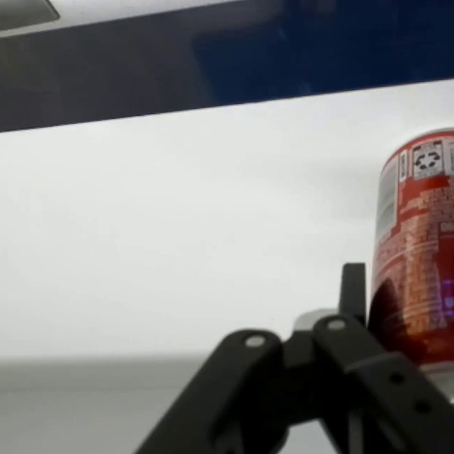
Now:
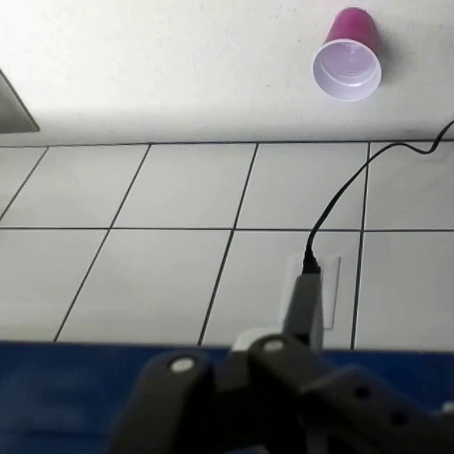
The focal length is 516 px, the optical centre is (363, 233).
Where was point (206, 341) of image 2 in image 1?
hidden
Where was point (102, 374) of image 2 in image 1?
[121, 40]
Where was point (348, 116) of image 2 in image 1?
out of view
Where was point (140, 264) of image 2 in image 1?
hidden
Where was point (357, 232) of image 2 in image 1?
hidden
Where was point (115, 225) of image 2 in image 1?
hidden
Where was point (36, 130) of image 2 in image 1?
[56, 17]
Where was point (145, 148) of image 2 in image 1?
hidden
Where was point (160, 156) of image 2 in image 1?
hidden
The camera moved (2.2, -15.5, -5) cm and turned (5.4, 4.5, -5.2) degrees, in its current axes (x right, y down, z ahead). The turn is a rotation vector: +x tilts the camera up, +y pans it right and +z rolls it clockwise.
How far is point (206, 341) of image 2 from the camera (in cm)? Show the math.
In image 1: hidden, so can't triangulate
Depth ≈ 68.1 cm
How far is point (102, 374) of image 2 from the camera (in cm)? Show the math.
In image 1: (121, 40)
Lens distortion: small
Corrected for the turn = (121, 40) rotated by (-5.4, -4.5, 5.2) degrees = (95, 65)
Disparity in y = 65 - 374 = -309 px
Pixels from centre = 65 - 233 = -168 px
Depth = (focal length × move down - pixels from centre × move ahead) / disparity = (516 × (-15.5) - (-168) × (-5)) / (-309) = (-7998 - 840) / (-309) = -8838 / (-309) = 28.6 cm
